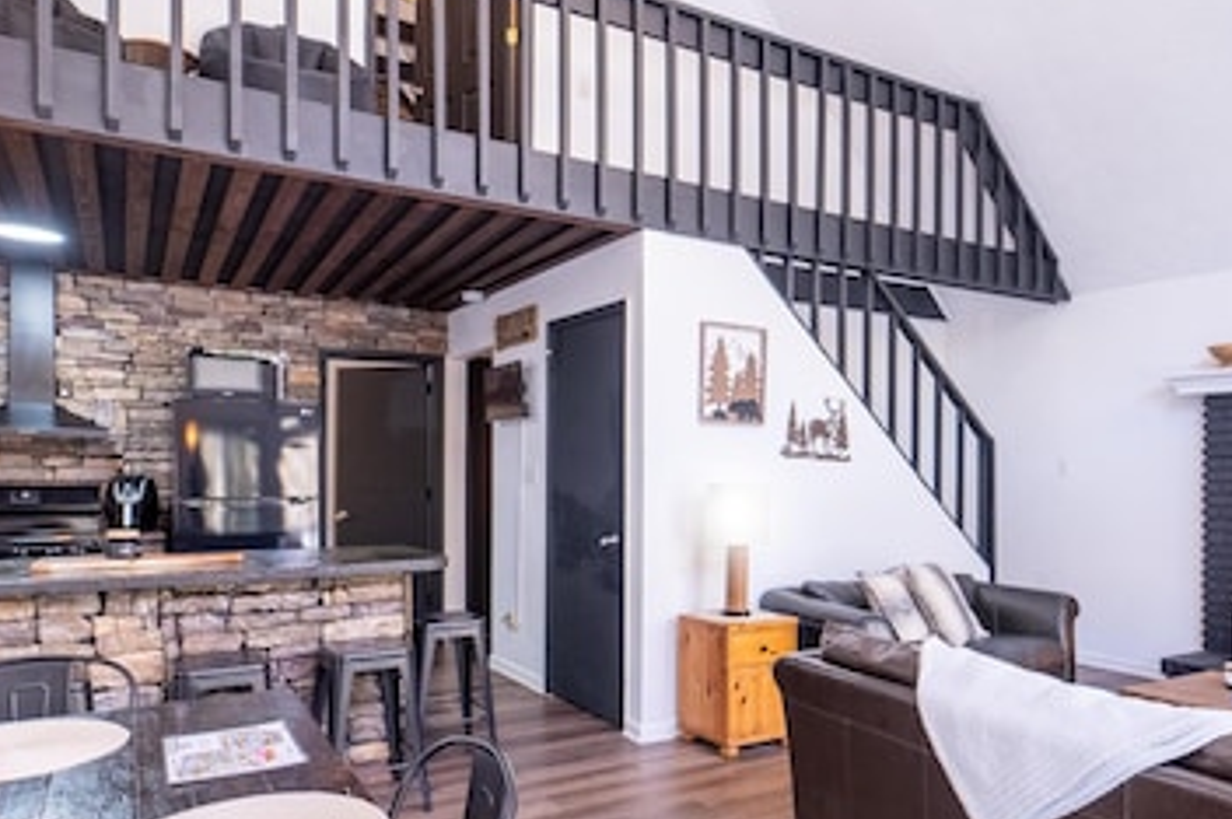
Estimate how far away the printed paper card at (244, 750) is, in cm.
188.3
